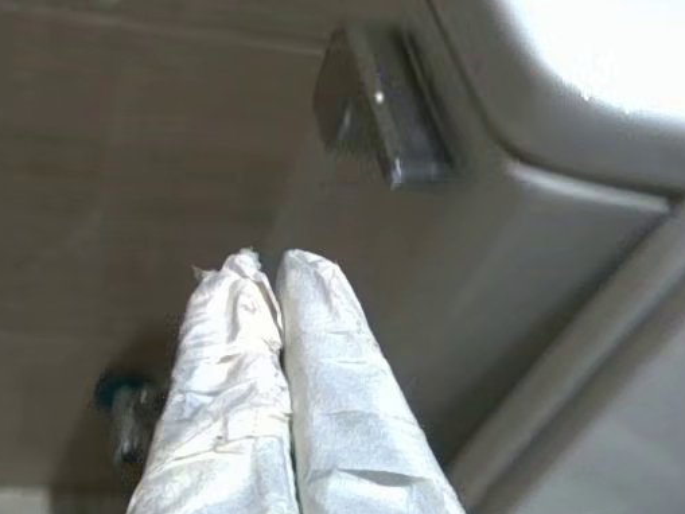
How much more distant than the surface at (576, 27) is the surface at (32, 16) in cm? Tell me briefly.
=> 22 centimetres farther.
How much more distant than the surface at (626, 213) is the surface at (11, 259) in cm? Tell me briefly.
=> 36 centimetres farther.
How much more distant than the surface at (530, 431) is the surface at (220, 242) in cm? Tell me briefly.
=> 36 centimetres farther.
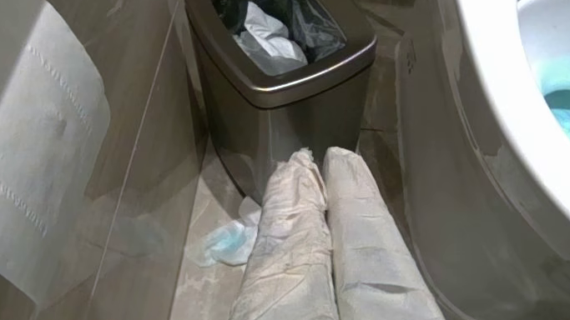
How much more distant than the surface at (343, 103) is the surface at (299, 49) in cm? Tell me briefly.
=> 11 centimetres farther.
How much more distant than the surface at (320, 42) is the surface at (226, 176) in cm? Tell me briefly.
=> 17 centimetres farther.
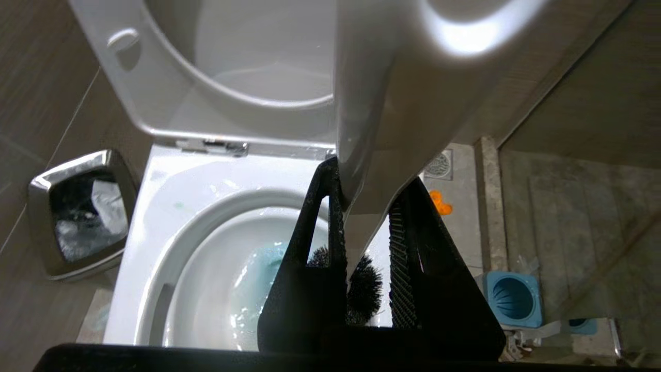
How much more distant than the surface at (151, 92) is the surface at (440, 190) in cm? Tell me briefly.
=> 55 centimetres farther.
